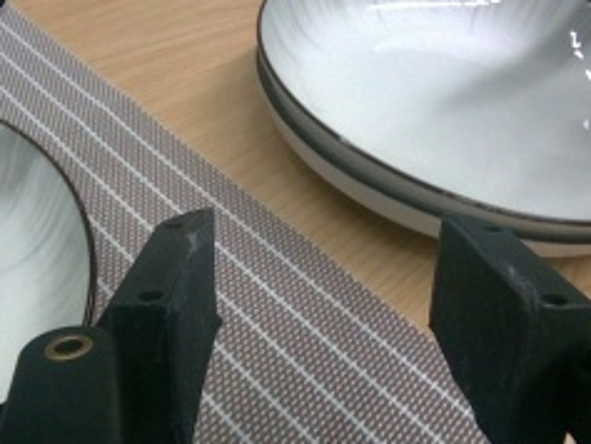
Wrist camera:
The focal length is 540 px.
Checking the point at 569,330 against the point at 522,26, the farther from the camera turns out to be the point at 522,26.
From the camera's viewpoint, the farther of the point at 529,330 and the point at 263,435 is the point at 263,435.
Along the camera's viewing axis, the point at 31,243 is 157 mm out.
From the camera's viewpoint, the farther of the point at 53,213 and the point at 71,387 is the point at 53,213.
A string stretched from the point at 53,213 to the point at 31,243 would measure 13 mm.
